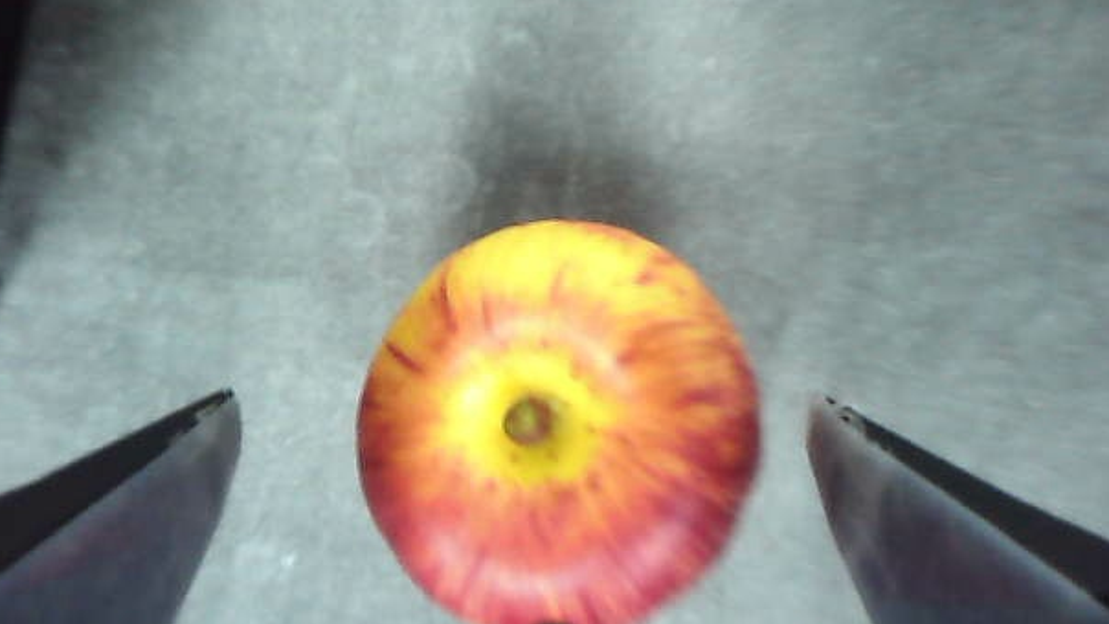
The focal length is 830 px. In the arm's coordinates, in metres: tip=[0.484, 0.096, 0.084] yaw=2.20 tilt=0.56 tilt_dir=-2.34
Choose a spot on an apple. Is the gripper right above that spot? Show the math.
Apple: at (557, 423)
Spot straight below the gripper: (542, 414)
Error right in the picture ≈ 0.002 m
Error up in the picture ≈ -0.002 m
Picture right, in the arm's axes = (cos(yaw), sin(yaw)) = (cos(2.20), sin(2.20)) = (-0.589, 0.808)
Picture up, in the arm's axes = (-sin(yaw), cos(yaw)) = (-0.808, -0.589)
Move = error right × picture right + error up × picture up = 0.002 × (-0.589, 0.808) + (-0.002) × (-0.808, -0.589) = (0.000, 0.003) m
New position = tip + move = (0.484, 0.096) + (0.000, 0.003) = (0.484, 0.099) m
Length of the move = √(0.000² + 0.003²) = 0.003 m
Lined up (within 0.02 m)? 0.003 < 0.02, so yes
